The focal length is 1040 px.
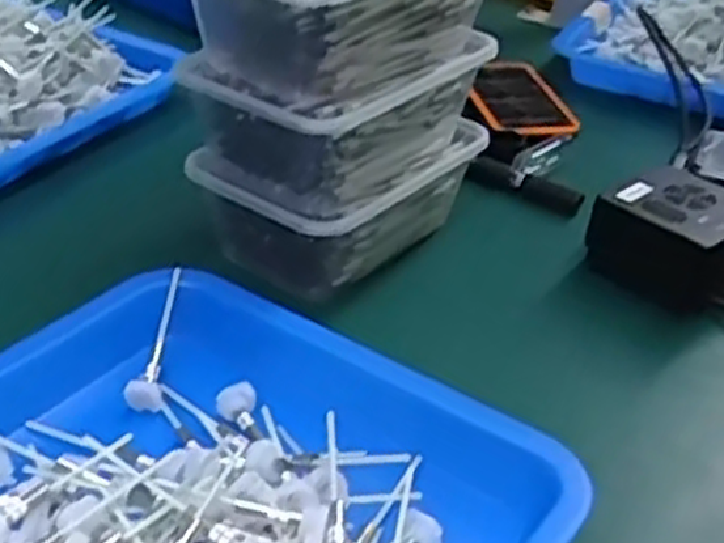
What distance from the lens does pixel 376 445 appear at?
48.6 centimetres

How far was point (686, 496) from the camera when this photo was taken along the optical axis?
0.511 metres

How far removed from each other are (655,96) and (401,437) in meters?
0.539

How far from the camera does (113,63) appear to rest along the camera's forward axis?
732 millimetres

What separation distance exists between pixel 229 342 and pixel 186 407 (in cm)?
4.8

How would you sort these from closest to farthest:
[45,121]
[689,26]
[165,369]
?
[165,369]
[45,121]
[689,26]

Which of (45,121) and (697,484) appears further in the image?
(45,121)

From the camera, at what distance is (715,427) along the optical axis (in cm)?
55.7

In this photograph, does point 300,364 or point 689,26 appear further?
point 689,26

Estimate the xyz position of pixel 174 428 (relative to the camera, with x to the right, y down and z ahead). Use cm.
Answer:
(-8.8, 7.4, 48.2)

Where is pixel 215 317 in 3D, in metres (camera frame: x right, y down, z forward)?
(-0.076, 0.024, 0.536)

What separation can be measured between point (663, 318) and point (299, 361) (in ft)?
0.810

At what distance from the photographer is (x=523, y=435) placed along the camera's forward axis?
1.516ft

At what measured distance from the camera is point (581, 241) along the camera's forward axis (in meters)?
0.655

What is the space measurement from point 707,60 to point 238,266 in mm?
534

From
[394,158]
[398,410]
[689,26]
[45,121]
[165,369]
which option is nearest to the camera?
[398,410]

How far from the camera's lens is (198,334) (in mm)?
537

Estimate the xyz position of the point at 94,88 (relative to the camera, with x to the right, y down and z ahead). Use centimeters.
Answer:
(-19.0, -13.0, 72.7)

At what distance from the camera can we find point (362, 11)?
50.7 centimetres

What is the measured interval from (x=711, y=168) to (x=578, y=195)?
0.087 m

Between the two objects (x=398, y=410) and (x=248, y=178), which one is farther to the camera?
(x=248, y=178)

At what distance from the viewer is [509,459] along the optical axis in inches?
18.12

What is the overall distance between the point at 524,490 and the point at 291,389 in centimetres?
12.6
